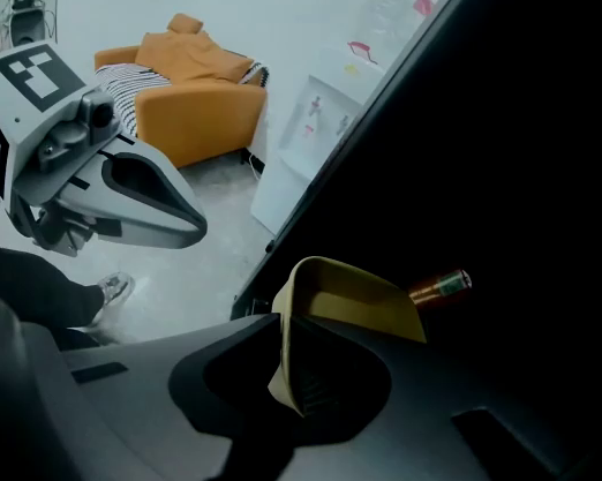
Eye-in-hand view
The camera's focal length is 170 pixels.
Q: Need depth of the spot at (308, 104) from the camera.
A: 46.9cm.
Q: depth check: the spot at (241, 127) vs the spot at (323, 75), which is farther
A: The spot at (241, 127).
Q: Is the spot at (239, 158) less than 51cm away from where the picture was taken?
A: Nope.
